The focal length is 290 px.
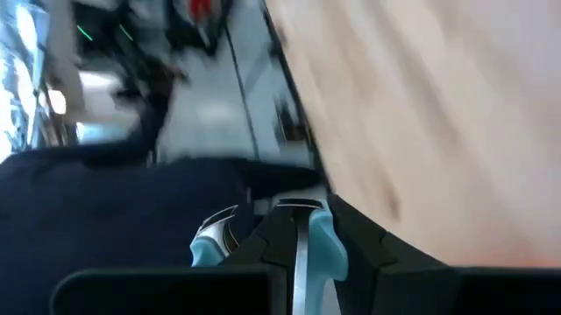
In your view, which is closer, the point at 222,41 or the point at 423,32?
the point at 423,32

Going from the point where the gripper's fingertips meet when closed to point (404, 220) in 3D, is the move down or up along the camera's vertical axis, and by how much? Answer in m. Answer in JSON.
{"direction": "down", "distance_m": 0.047}

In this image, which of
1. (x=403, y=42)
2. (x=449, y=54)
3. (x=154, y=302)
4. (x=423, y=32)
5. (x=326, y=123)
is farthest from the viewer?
(x=326, y=123)

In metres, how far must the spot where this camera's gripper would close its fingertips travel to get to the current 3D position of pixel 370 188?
0.26

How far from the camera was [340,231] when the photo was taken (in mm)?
82

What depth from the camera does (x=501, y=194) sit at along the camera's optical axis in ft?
0.76

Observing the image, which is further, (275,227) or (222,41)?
(222,41)

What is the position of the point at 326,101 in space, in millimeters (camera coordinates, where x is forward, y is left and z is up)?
(423, -66, 88)

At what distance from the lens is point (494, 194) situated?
0.23 meters

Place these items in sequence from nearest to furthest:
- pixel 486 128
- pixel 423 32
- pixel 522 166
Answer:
pixel 522 166, pixel 486 128, pixel 423 32

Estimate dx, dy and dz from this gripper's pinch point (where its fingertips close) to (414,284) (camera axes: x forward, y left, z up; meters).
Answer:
(-0.064, -0.011, -0.002)

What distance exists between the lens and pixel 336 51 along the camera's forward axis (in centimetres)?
40.3

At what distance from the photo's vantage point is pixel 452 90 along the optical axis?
0.869 feet

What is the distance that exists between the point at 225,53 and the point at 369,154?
23.43 inches

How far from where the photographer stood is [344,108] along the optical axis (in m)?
0.39

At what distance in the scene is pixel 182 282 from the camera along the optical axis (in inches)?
1.38

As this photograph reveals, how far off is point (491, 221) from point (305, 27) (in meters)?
0.38

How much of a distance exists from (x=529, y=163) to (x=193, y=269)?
269 mm

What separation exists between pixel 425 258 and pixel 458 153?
24.1 cm

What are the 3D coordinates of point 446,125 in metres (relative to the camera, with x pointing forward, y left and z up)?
(0.270, -0.157, 0.033)

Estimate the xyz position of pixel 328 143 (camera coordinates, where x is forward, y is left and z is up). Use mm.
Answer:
(419, -68, 25)

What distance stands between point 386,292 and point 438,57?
0.942ft

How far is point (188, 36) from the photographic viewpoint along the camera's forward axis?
77.3 centimetres

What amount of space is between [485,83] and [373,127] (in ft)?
0.41

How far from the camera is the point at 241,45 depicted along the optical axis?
0.70 metres

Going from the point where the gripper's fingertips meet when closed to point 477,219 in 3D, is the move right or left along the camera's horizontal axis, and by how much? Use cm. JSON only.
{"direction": "right", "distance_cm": 16.0}

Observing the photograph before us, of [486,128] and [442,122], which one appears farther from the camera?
[442,122]
